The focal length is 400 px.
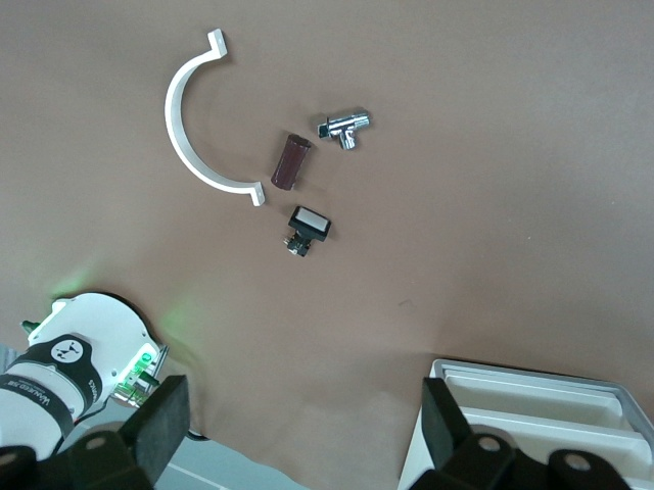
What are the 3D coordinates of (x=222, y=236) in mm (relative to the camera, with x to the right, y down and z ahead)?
(-152, -18, 558)

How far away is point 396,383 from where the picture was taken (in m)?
0.649

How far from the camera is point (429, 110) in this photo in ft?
1.438

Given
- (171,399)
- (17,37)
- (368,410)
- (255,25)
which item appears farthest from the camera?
(368,410)

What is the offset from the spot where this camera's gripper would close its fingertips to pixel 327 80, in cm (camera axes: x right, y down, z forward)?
(0.7, -25.0, 27.4)

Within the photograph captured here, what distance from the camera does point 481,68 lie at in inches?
16.19

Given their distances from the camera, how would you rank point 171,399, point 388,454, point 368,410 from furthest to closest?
point 388,454 > point 368,410 > point 171,399

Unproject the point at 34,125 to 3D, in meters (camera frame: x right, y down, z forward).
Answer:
(-0.389, -0.164, 0.516)

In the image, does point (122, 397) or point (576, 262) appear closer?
point (576, 262)

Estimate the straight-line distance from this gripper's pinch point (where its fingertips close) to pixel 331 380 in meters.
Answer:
0.527

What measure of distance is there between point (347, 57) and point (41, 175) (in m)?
0.455

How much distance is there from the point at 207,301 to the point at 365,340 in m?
0.253

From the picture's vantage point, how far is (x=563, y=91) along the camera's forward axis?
410mm

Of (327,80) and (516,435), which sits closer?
(327,80)

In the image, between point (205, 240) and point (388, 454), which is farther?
point (388, 454)

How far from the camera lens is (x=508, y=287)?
0.533 meters

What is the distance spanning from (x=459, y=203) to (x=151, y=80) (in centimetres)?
39.8

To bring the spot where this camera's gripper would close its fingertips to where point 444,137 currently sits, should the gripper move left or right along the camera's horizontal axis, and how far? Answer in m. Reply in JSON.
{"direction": "right", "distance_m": 0.140}

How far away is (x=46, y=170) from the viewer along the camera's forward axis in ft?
1.796

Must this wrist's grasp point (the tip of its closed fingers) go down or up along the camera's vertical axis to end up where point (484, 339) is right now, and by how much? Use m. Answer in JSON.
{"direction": "down", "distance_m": 0.071}

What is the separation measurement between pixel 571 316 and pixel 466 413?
19.8 cm

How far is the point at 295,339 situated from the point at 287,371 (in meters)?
0.075

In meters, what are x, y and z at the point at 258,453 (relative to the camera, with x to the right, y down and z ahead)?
(-0.147, 0.416, 0.801)

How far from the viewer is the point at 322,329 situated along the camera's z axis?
61.5cm

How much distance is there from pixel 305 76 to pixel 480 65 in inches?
7.38

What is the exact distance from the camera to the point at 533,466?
10.3 cm

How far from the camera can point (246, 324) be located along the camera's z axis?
0.633 metres
